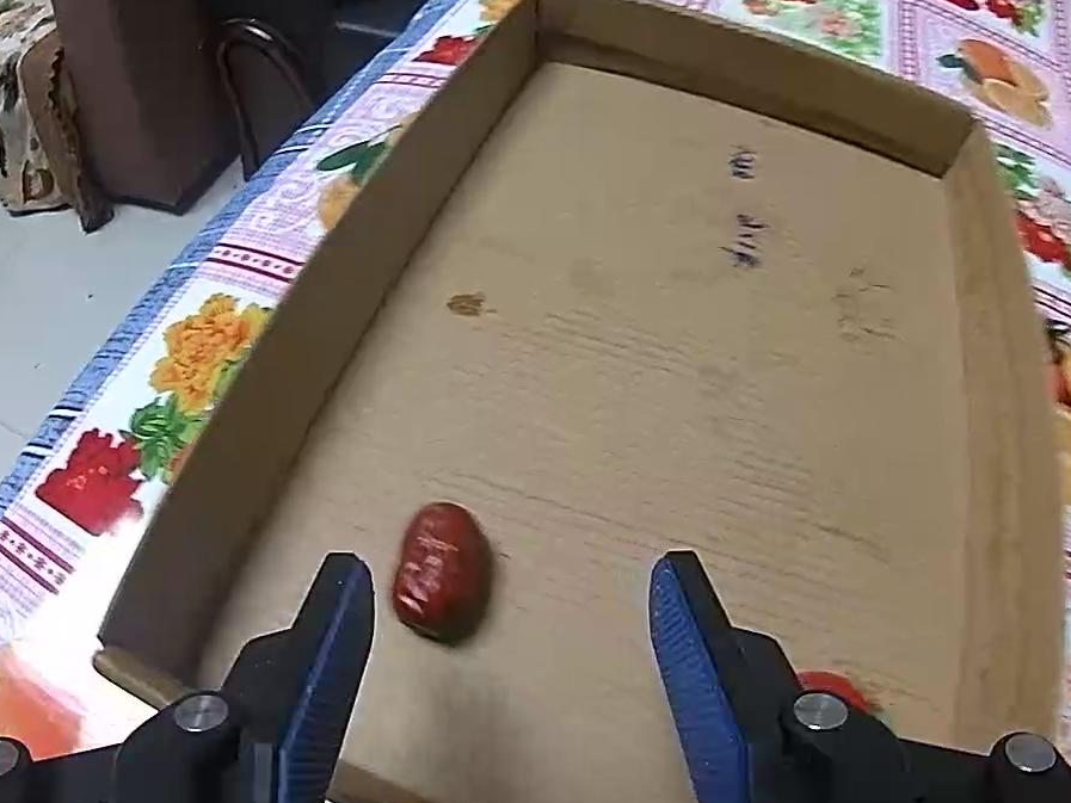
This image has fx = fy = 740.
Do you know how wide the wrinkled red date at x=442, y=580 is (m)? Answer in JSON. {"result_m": 0.02}
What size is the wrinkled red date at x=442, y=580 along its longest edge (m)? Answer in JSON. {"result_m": 0.03}
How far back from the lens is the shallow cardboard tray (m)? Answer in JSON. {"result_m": 0.24}
